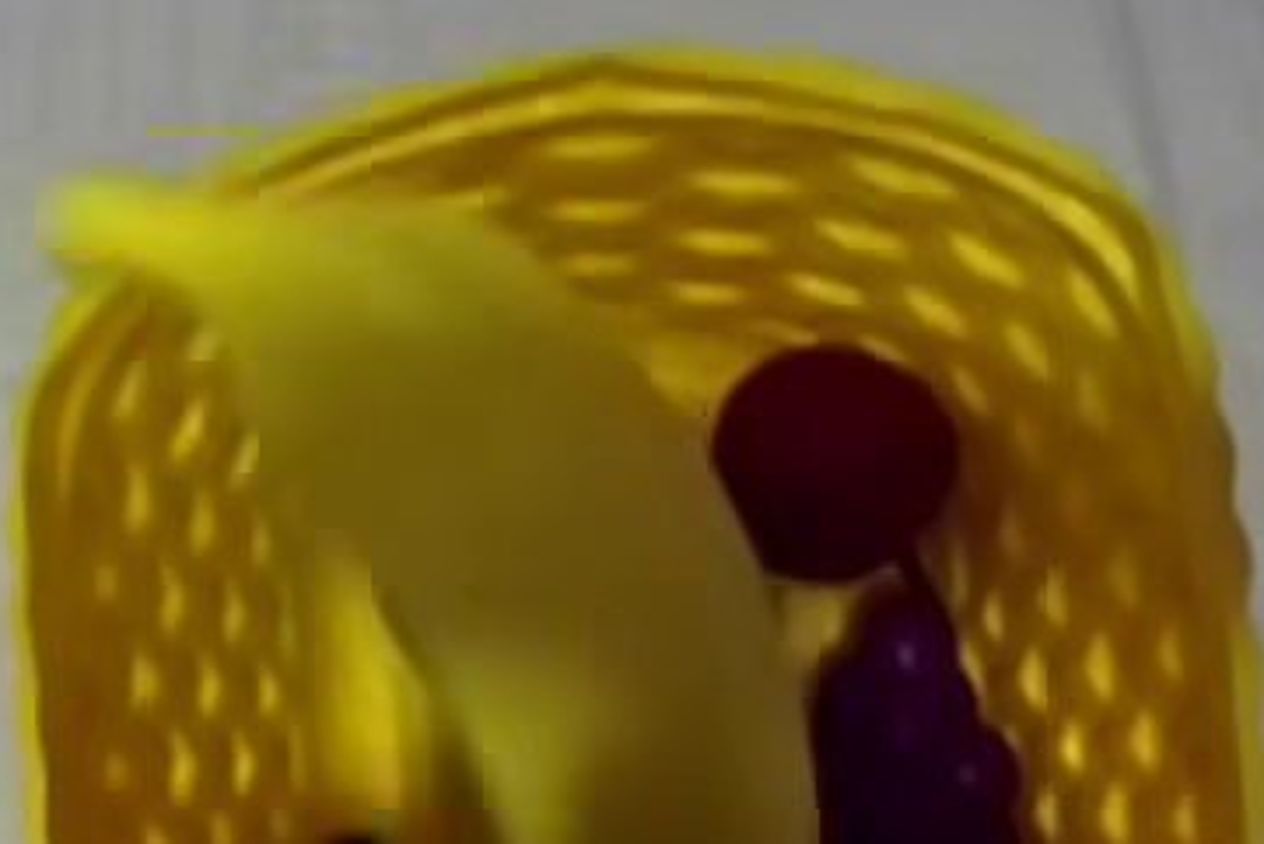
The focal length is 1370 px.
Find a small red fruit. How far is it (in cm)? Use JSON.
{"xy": [835, 460], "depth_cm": 24.5}
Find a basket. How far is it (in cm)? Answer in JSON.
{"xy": [632, 96], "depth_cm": 19.0}
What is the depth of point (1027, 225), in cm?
20.5
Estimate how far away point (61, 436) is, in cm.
17.5
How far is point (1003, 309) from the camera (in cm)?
22.5
